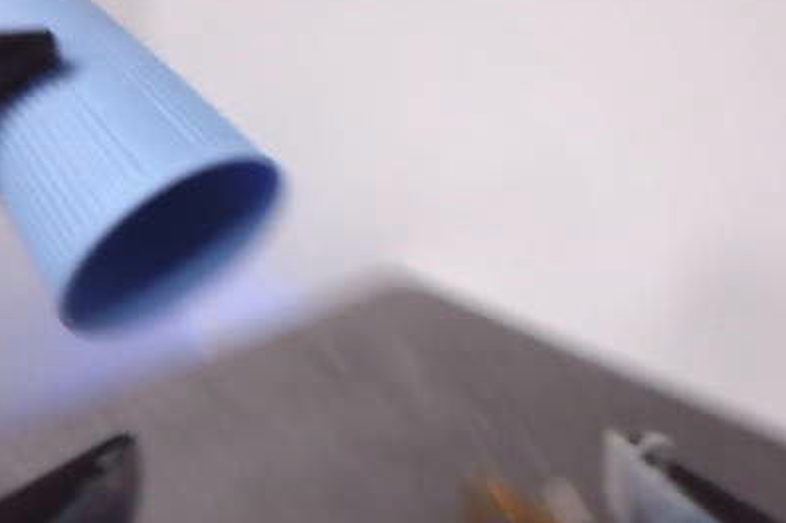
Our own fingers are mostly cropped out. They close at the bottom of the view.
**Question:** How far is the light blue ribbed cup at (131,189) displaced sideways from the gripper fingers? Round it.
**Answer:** Left: 3 in

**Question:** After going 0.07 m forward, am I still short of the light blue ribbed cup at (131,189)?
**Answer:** Yes

